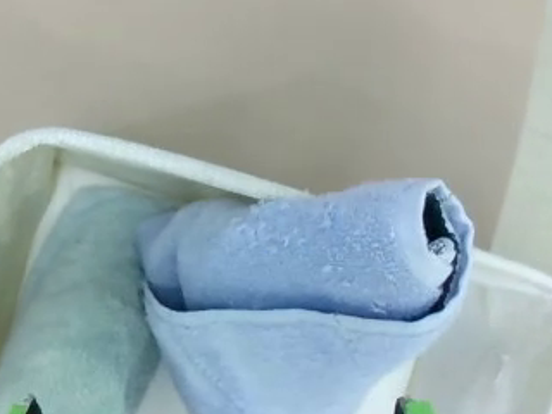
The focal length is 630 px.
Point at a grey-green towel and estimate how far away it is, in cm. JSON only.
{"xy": [59, 356], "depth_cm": 26.9}
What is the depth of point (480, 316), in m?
0.34
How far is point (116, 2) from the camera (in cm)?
35.7
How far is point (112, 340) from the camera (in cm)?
28.6
